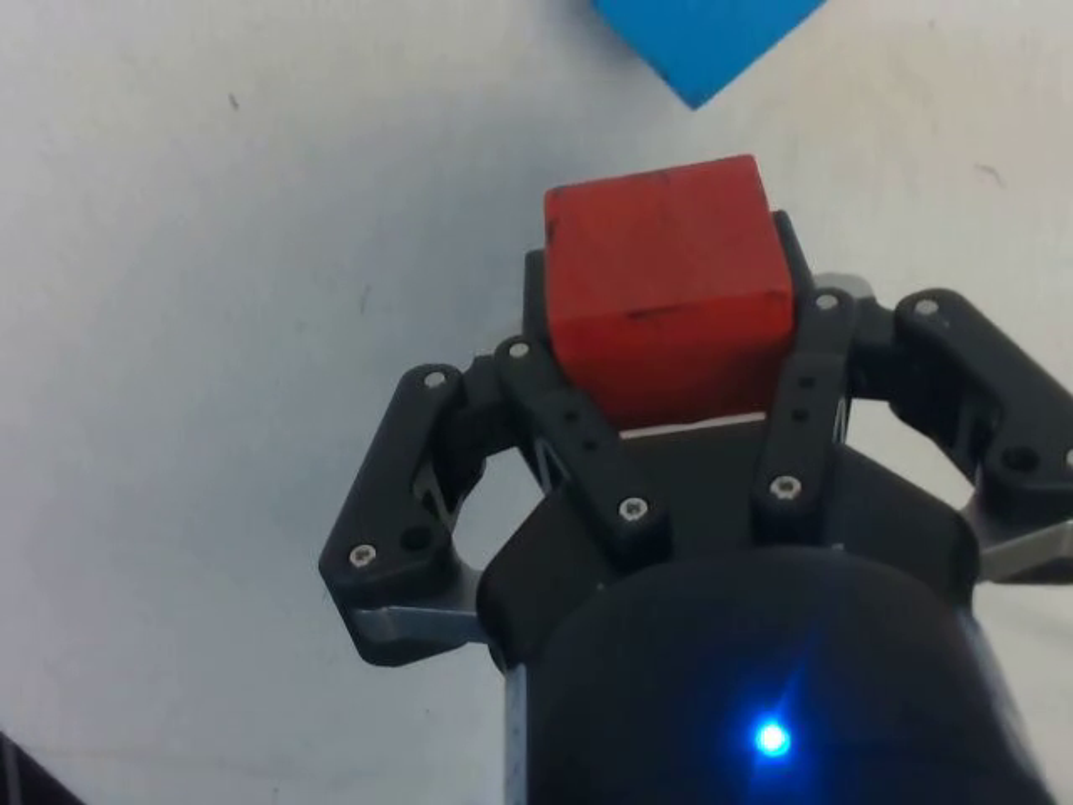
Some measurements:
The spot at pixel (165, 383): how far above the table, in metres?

about 0.000 m

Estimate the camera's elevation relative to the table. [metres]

about 0.318 m

